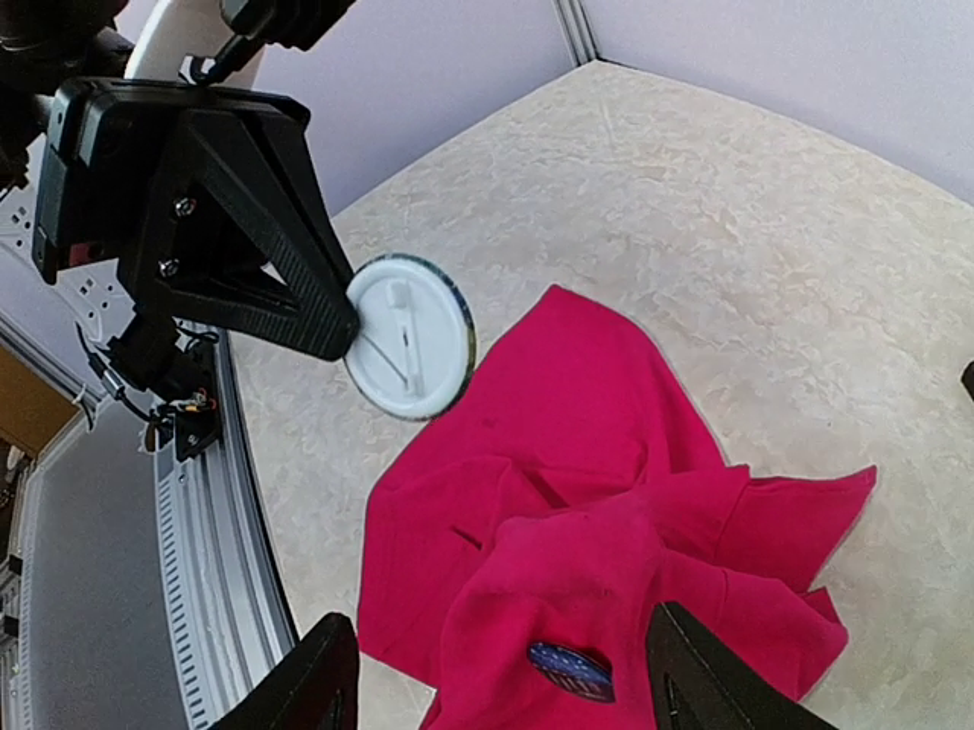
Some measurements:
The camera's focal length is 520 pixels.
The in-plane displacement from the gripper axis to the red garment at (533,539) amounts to 13 millimeters to the right and 36 millimeters down.
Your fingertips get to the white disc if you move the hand 20 millimeters to the left, 36 millimeters up and 52 millimeters forward.
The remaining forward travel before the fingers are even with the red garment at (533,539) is 65 millimeters.
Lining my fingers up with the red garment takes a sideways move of 13 millimeters to the right.
